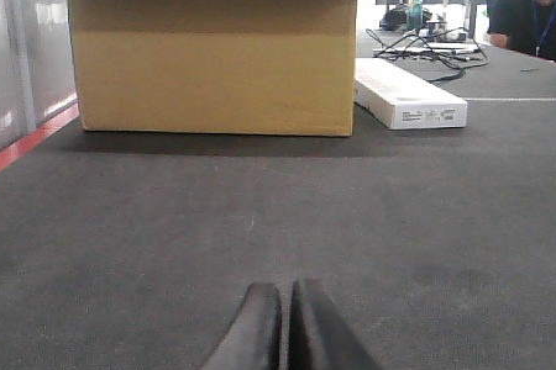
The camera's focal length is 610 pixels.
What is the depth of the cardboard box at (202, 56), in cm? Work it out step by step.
Real span ≈ 43.5 cm
Endpoints: (73, 54), (353, 59)
Span in the image = √((353 - 73)² + (59 - 54)²) = 280 px
Depth = focal length · real span / span in the image = 610 · 43.5 / 280 = 94.8 cm
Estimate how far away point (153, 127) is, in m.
0.999
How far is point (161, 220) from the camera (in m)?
0.656
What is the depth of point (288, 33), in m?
0.938
